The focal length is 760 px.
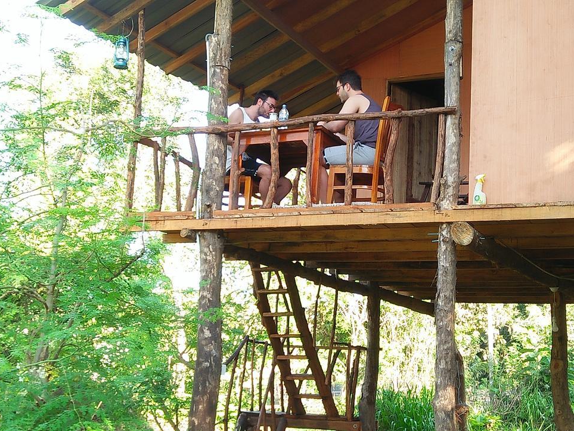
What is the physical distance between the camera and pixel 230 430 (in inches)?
496

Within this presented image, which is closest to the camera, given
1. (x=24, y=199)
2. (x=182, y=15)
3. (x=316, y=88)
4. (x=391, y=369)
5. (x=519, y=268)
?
(x=24, y=199)

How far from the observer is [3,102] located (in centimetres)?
526

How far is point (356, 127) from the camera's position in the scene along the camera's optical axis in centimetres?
679

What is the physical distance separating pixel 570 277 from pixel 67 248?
550 cm

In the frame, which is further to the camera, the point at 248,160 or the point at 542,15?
the point at 248,160

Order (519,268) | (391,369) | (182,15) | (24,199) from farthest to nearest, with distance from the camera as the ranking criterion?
(391,369), (182,15), (519,268), (24,199)

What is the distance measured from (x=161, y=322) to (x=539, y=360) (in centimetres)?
1104

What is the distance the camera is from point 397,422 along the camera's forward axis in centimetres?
1140

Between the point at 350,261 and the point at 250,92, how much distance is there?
112 inches

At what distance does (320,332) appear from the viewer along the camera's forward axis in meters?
16.2

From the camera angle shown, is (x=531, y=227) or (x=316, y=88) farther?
(x=316, y=88)

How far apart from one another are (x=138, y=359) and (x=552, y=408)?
10.5 meters

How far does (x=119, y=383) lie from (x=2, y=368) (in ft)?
2.49

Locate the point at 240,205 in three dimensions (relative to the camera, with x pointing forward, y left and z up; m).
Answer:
(10.05, 0.62, 0.13)

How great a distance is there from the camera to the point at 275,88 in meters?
9.91

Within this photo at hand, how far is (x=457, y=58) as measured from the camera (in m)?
5.97

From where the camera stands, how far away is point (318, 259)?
325 inches

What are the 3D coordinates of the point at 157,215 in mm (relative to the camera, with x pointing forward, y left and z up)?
(6685, 1137, -3)

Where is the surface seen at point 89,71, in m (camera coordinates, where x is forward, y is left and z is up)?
(14.66, 3.80, 2.77)

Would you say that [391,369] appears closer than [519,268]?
No

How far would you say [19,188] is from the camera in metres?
5.47

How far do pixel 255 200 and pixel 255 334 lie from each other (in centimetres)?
626
